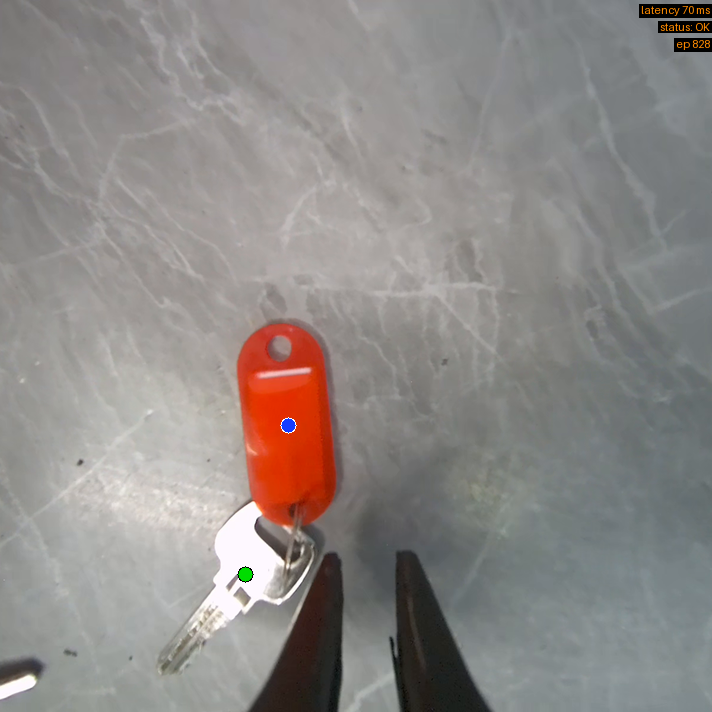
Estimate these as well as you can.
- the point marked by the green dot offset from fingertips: Left by 31 mm, down by 12 mm, forward by 8 mm.
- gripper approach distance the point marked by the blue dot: 20 mm.
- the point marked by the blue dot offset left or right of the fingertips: Left by 19 mm.
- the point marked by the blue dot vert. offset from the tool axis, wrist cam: Up by 25 mm.
